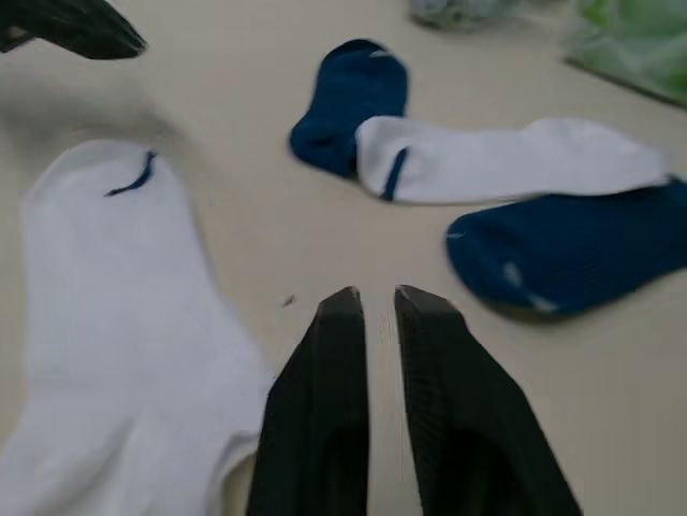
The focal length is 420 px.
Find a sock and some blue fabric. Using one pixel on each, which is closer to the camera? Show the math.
Sock: at (148, 375), depth ≈ 16.6 cm
Blue fabric: at (552, 253), depth ≈ 22.0 cm
Comparison: 16.6 < 22.0
Answer: sock
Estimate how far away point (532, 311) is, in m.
0.203
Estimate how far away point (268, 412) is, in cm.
6.6
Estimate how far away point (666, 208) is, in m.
0.255
